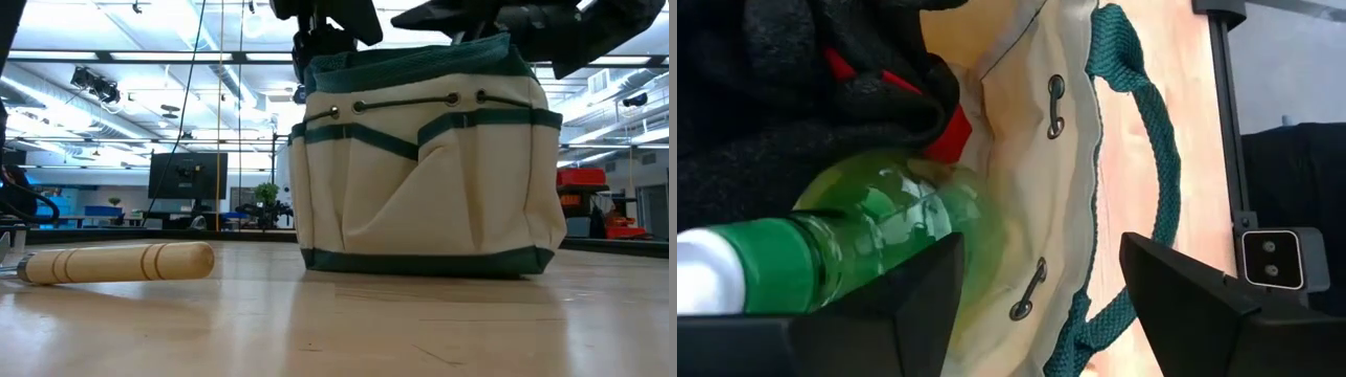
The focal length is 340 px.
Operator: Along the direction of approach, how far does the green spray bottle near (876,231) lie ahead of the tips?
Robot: 0.7 centimetres
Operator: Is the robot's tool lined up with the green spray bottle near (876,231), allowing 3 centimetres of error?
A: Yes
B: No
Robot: B
